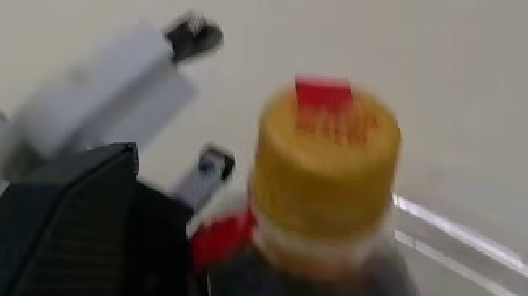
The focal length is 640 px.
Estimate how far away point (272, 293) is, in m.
0.145
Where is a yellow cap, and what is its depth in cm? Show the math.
Location: (329, 138)
Endpoints: (313, 238), (338, 83)
Size in the image = √((338 − 313)² + (238 − 83)²) = 157 px
Actual size ≈ 3.3 cm
Distance from the camera = focal length × actual size / size in the image = 640 × 3.3 / 157 = 13.5 cm
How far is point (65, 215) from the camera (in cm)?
7.3
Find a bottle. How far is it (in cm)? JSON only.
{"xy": [306, 288], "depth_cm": 14.4}
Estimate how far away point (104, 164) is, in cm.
8.9
